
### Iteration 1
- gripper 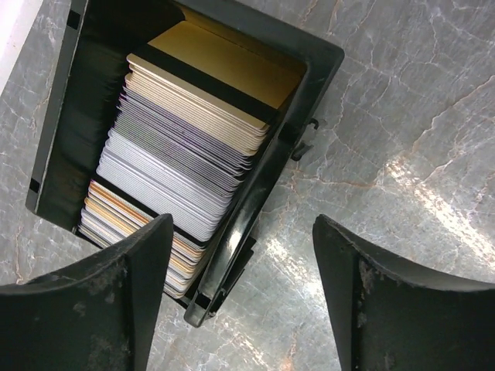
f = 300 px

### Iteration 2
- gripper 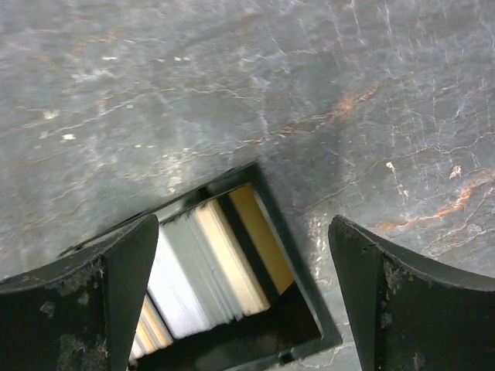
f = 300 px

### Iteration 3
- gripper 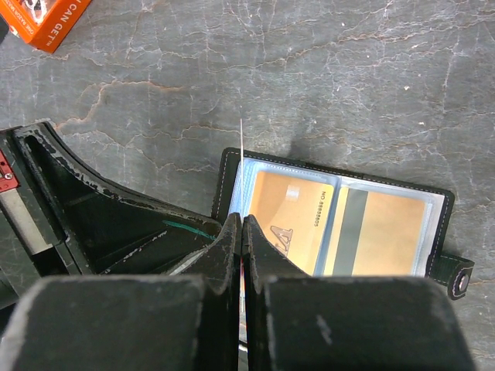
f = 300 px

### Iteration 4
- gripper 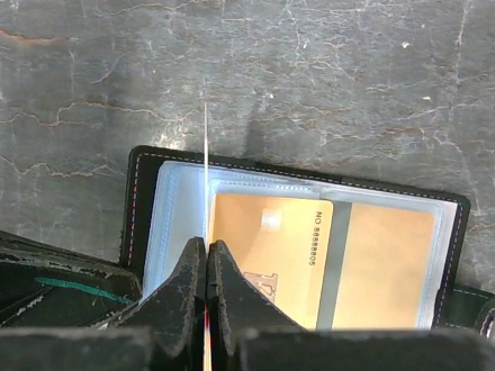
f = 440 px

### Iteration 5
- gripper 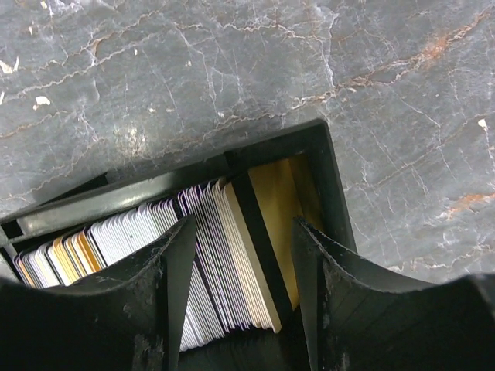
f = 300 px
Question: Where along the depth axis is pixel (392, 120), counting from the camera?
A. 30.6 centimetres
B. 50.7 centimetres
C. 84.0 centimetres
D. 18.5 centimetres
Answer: D

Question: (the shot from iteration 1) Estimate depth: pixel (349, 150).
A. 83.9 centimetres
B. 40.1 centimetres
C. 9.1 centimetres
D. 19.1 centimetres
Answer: D

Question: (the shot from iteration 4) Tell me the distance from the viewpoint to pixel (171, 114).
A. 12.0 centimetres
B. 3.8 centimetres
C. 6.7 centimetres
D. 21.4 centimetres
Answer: D

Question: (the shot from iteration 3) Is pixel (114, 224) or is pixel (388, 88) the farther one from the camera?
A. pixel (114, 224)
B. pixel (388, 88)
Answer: B

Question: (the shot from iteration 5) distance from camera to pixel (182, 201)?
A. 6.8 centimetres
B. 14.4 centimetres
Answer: B

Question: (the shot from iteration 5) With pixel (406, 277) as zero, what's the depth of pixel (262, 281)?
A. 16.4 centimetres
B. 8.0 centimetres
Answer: B

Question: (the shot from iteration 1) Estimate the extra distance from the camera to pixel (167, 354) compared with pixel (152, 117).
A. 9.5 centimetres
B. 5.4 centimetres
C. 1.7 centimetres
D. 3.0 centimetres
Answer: A

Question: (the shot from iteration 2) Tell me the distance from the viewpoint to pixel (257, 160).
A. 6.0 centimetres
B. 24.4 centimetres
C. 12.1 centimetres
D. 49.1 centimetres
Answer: B

